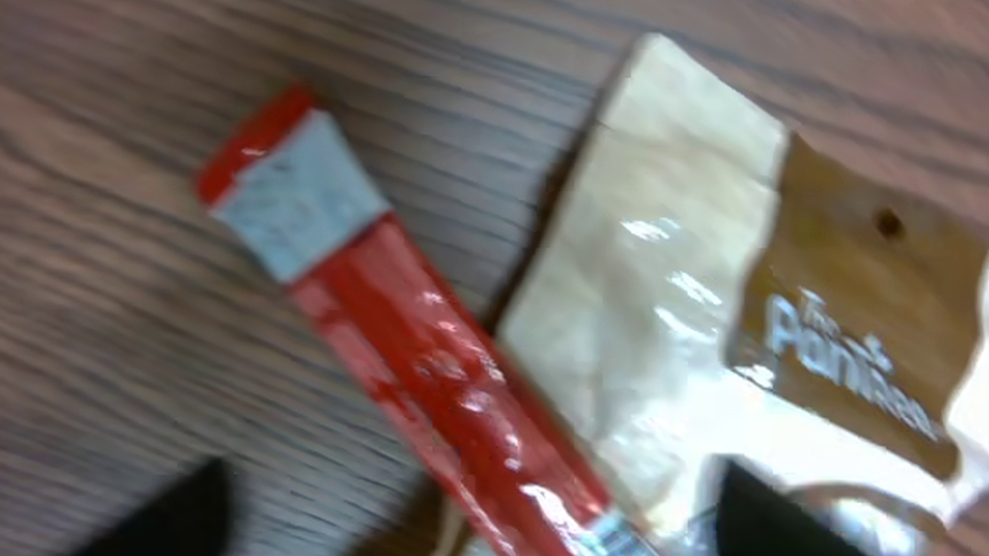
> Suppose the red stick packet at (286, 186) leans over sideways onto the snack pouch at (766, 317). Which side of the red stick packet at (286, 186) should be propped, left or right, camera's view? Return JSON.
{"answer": "right"}
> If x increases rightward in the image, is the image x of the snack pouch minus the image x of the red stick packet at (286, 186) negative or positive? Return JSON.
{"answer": "positive"}
